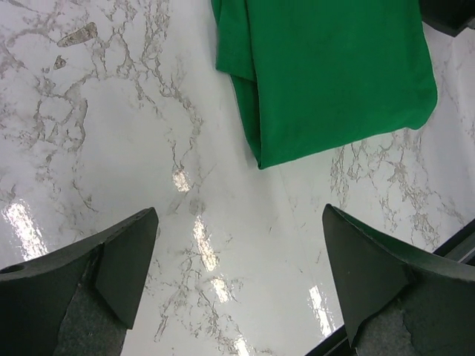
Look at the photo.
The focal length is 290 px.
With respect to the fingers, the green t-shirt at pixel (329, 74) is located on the right.
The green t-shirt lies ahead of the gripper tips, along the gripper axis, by one hundred thirty-one millimetres.
